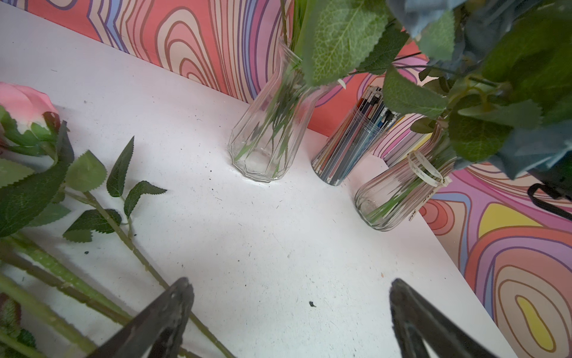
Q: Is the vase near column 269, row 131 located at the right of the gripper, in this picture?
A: No
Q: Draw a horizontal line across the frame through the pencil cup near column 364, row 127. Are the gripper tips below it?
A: Yes
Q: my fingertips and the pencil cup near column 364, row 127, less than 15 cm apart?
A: No
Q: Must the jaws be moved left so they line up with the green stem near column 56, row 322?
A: Yes
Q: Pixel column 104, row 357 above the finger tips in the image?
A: No
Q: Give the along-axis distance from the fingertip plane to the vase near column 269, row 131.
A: About 22.4 cm
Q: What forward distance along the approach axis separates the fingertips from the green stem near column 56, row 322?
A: About 2.0 cm
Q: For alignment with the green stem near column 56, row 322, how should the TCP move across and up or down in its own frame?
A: 16.3 cm to the left; 6.2 cm down
